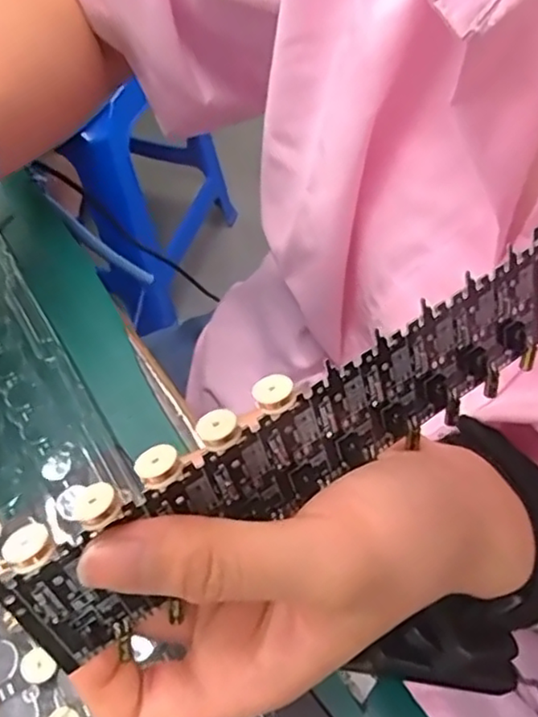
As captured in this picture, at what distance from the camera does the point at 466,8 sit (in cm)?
15.7

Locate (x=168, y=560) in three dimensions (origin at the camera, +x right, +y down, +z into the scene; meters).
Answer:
(-0.022, 0.044, 0.140)

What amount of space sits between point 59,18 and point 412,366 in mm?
248

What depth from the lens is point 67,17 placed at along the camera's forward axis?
0.30 m

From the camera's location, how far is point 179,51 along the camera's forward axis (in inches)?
11.55

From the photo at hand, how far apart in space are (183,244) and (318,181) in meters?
0.84

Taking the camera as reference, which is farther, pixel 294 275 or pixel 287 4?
pixel 294 275

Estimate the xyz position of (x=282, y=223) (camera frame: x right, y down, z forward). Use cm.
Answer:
(0.7, -6.4, 30.4)

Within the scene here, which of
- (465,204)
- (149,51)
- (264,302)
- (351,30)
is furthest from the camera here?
(264,302)

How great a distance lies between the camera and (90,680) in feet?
0.52

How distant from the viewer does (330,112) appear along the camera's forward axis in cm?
24.2

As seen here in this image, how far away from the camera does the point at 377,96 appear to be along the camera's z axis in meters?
0.22

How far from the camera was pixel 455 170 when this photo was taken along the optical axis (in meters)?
0.23

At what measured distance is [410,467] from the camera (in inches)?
6.86

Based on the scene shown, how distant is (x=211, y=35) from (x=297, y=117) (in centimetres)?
5.8

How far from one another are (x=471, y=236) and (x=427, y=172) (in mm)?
29

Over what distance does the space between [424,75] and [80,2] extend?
0.17 metres

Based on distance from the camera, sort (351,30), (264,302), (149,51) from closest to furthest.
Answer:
1. (351,30)
2. (149,51)
3. (264,302)

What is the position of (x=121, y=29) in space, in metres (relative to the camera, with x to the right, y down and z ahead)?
(-0.067, -0.149, 0.292)

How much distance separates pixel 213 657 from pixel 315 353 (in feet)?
0.83

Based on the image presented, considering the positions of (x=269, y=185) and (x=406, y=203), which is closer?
(x=406, y=203)

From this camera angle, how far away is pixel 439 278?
24.7 cm

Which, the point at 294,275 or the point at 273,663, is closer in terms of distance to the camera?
the point at 273,663
